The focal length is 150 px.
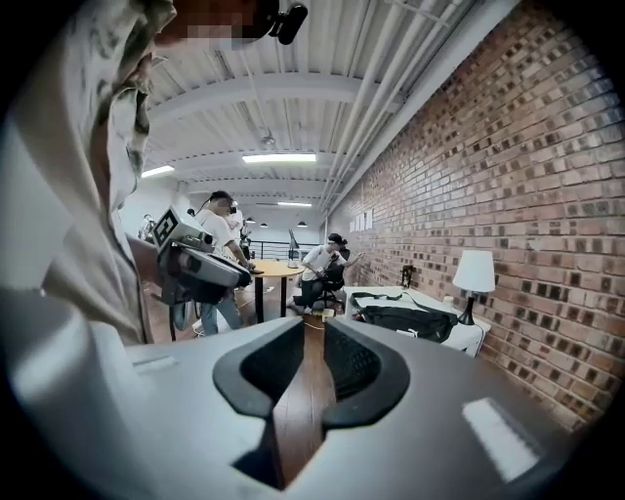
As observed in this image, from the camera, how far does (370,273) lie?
2031mm

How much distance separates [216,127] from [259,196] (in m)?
3.008

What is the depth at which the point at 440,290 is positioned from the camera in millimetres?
812

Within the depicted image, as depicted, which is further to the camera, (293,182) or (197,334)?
(293,182)

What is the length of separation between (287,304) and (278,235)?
2834 mm

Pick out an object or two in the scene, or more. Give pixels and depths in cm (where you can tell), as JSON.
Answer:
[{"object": "lamp", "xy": [475, 272]}, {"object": "bag", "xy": [406, 318], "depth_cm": 54.4}, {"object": "table", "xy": [459, 338]}]

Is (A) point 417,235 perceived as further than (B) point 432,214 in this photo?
Yes

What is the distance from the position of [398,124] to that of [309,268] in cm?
207.5

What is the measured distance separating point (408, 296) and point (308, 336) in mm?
1163

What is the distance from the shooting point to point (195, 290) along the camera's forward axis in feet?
0.611

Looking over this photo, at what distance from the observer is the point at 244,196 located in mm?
4881

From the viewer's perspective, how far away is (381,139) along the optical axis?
5.460 ft

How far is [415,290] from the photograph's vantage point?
105.8 cm

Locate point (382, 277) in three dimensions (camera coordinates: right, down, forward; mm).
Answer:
(828, 376, 1691)

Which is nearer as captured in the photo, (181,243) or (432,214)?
(181,243)

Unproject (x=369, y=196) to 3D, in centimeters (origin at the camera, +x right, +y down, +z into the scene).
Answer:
(86.9, -79.6, 218.5)

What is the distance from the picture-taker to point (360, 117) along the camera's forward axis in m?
1.599

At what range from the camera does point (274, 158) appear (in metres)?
2.093
